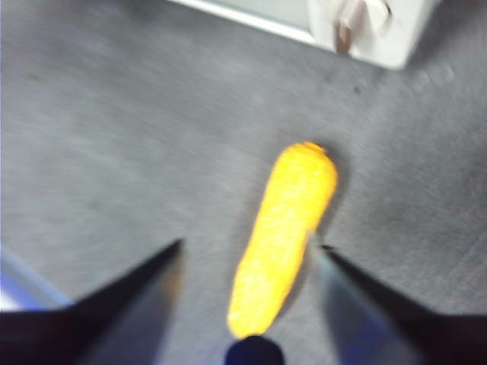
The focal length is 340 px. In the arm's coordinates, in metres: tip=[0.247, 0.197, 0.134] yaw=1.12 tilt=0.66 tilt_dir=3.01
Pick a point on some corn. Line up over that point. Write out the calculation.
Corn: at (283, 236)
Where the gripper would land: (281, 255)
Offset right in the picture ≈ 0.002 m
Offset up in the picture ≈ 0.012 m
Picture right, in the arm's axes = (cos(yaw), sin(yaw)) = (cos(1.12), sin(1.12)) = (0.436, 0.900)
Picture up, in the arm's axes = (-sin(yaw), cos(yaw)) = (-0.900, 0.436)
Move = offset right × picture right + offset up × picture up = 0.002 × (0.436, 0.900) + 0.012 × (-0.900, 0.436) = (-0.010, 0.007) m
Target = tip + move = (0.247, 0.197) + (-0.010, 0.007) = (0.237, 0.204) m
Distance to move = √((-0.010)² + 0.007²) = 0.012 m
Lined up already (within 0.02 m)? 0.012 < 0.02, so yes
